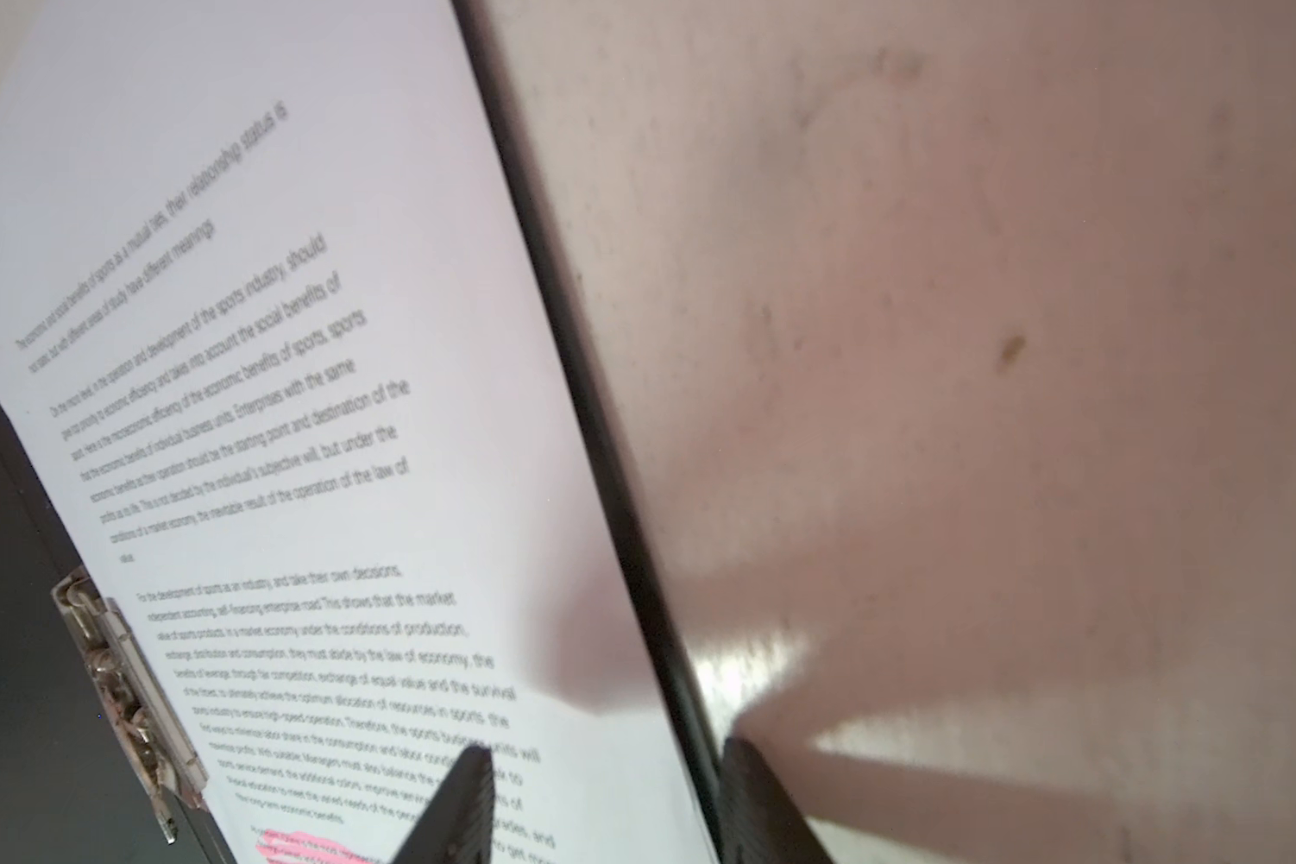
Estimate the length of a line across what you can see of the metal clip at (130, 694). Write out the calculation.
True size ~ 9.5 cm
Edge pixels: (70, 574), (185, 803)
Apparent size = sqrt((185 - 70)**2 + (803 - 574)**2) = 256 px
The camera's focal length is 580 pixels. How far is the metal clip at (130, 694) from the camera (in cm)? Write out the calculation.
Depth = focal length * true size / apparent size = 580 * 9.5 / 256 = 21.5 cm
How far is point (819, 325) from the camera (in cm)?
6.9
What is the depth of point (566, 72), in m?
0.074
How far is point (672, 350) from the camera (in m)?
0.079
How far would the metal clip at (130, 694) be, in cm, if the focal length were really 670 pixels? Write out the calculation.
Depth = focal length * true size / apparent size = 670 * 9.5 / 256 = 24.9 cm
